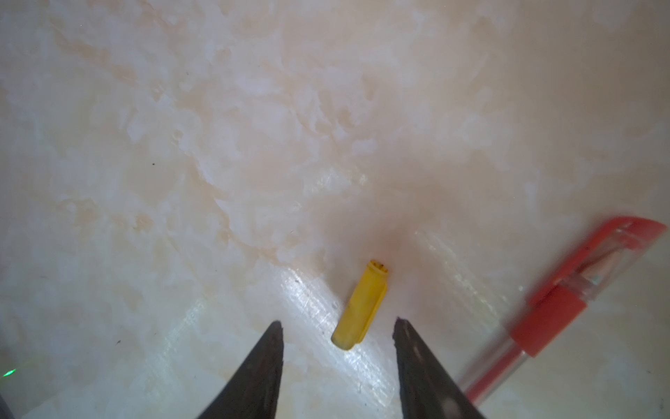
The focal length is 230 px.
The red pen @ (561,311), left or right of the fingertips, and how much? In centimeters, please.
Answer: Right 9.6 centimeters
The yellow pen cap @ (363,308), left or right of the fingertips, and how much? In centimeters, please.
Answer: Right 1.2 centimeters
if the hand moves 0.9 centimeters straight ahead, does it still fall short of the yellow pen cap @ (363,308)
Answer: Yes
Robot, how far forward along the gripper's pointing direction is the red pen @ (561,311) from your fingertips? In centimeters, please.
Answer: 0.8 centimeters
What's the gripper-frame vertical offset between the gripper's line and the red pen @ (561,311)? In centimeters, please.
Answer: Up 0.4 centimeters
